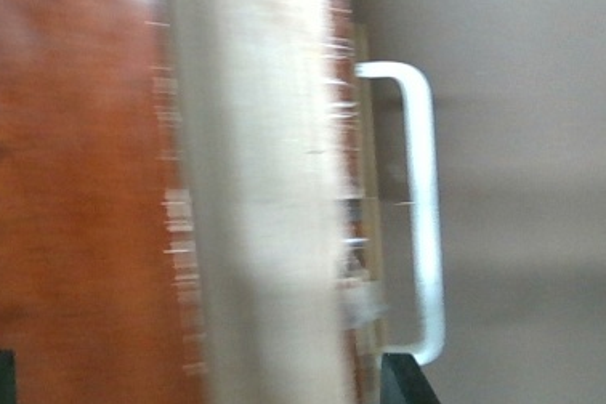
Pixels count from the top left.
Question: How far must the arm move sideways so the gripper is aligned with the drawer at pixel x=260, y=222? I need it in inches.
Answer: right 0.9

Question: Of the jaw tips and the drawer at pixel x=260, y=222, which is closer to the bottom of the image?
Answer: the jaw tips

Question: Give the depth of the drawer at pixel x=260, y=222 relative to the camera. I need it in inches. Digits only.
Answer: 13.9

